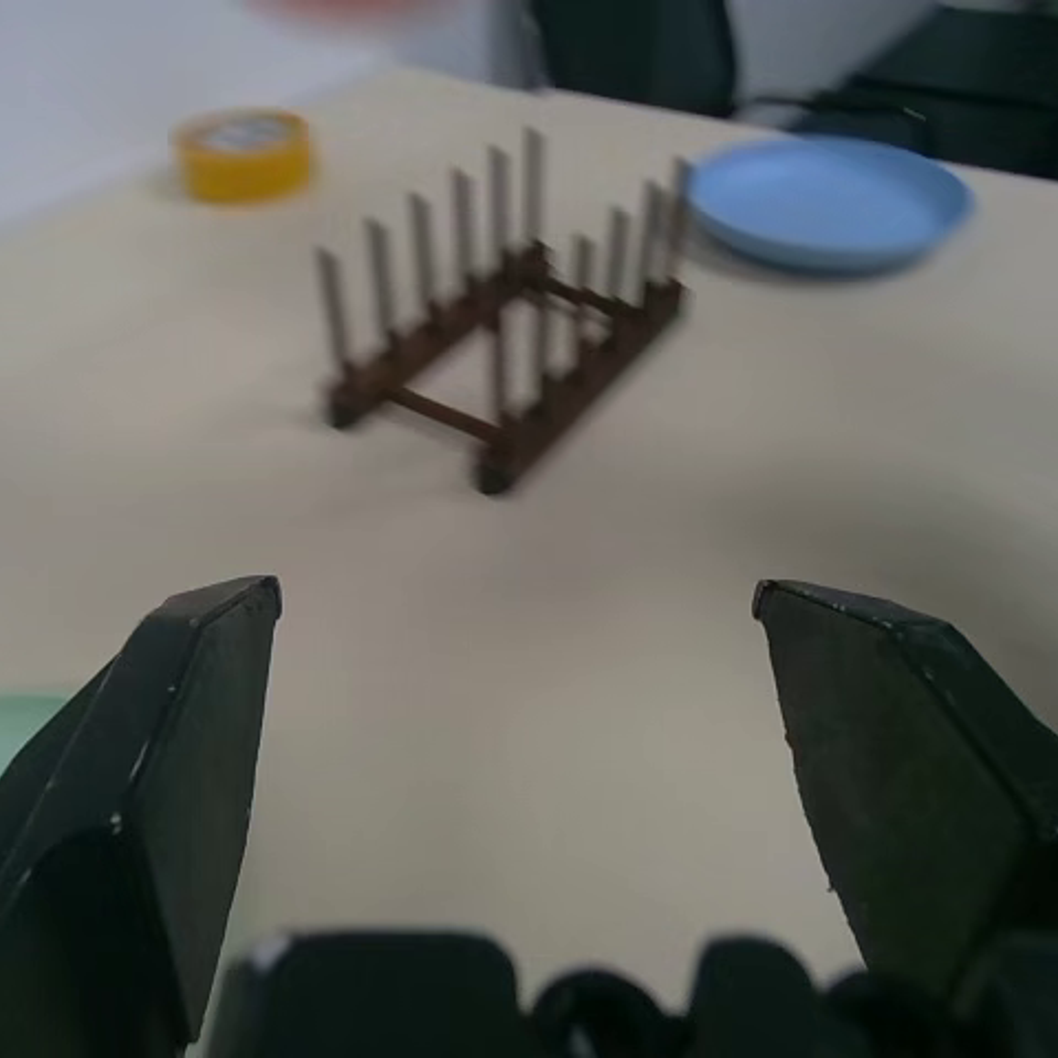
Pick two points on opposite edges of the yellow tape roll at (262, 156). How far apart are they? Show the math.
Physical size ≈ 9.8 cm
Edges: (177, 156), (311, 156)
Apparent size = 311 - 177 = 134 px
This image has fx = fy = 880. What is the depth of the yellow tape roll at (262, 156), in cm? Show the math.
Distance = focal length · physical size / apparent size = 880 · 9.8 / 134 = 64.4 cm
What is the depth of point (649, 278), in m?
0.463
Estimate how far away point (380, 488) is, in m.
0.400
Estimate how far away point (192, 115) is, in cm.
70.2
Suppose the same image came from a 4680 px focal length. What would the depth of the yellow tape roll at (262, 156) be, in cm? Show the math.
Distance = focal length · physical size / apparent size = 4680 · 9.8 / 134 = 342.3 cm
